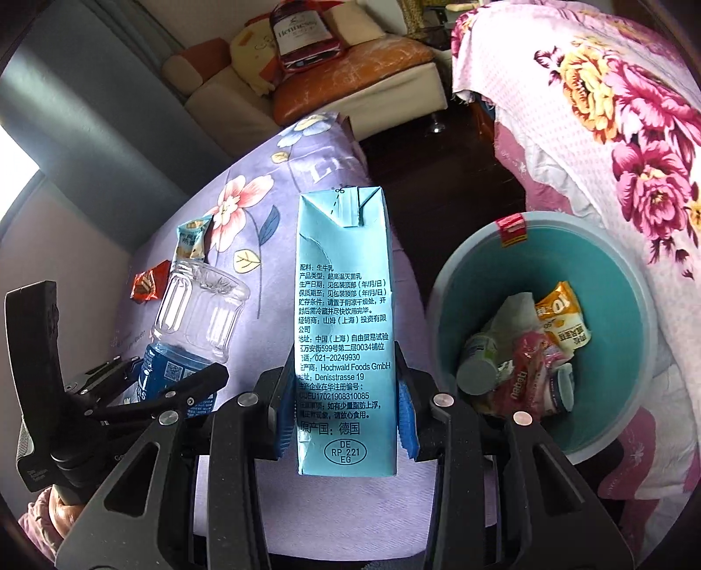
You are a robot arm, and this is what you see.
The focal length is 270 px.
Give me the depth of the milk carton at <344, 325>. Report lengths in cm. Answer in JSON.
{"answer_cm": 10.0}
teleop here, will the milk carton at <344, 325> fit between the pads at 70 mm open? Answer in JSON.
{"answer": true}
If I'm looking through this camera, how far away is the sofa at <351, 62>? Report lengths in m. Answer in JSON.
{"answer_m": 0.773}
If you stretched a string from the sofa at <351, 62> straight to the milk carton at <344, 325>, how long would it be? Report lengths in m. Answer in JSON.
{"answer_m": 1.089}
